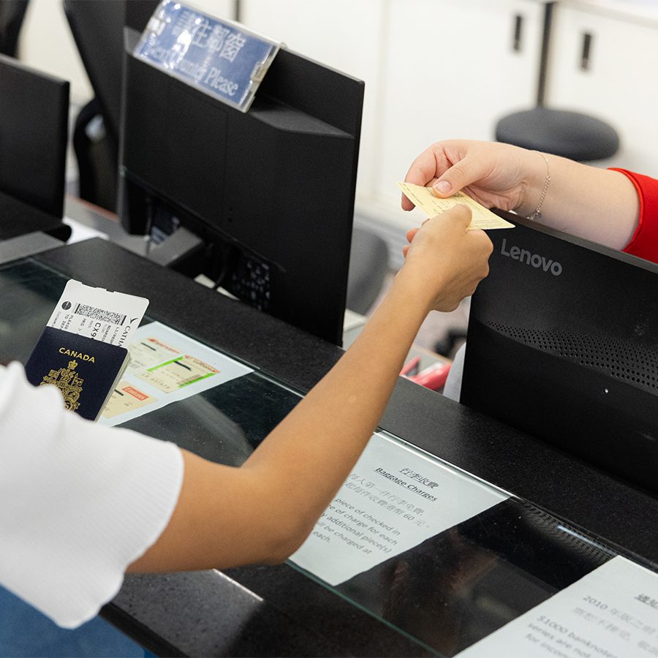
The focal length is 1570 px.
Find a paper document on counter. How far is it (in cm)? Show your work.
Position in the image: (390, 509)
Opposite edges: (292, 559), (461, 473)
Span in pixels = sqrt((461 - 292)^2 + (559 - 473)^2) = 190 px
Physical span: about 17.8 cm
Depth = focal length * physical span / span in pixels = 1570 * 17.8 / 190 = 147.1 cm
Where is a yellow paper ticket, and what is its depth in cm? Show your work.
Position in the image: (450, 202)
Opposite edges: (399, 187), (513, 227)
Span in pixels = sqrt((513 - 399)^2 + (227 - 187)^2) = 121 px
Physical span: about 11.8 cm
Depth = focal length * physical span / span in pixels = 1570 * 11.8 / 121 = 153.1 cm
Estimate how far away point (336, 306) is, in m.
1.769
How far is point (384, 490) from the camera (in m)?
1.486
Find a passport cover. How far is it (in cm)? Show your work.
Position in the image: (77, 369)
Opposite edges: (33, 349), (114, 387)
Span in pixels = sqrt((114 - 33)^2 + (387 - 349)^2) = 89 px
Physical span: about 8.5 cm
Depth = focal length * physical span / span in pixels = 1570 * 8.5 / 89 = 149.9 cm
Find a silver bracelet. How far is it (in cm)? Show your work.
Position in the image: (543, 194)
Opposite edges: (536, 221), (545, 156)
Span in pixels = sqrt((545 - 536)^2 + (221 - 156)^2) = 66 px
Physical span: about 7.6 cm
Depth = focal length * physical span / span in pixels = 1570 * 7.6 / 66 = 180.8 cm
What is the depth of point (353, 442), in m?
1.283
